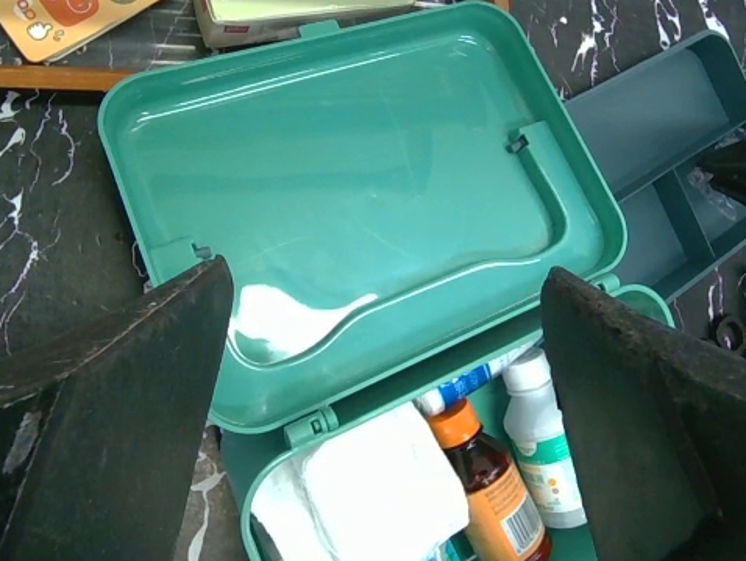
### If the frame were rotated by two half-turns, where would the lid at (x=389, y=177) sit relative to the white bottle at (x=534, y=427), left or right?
left

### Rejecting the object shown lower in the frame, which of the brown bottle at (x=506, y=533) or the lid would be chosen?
the lid

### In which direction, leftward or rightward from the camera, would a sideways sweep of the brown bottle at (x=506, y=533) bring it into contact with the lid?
leftward

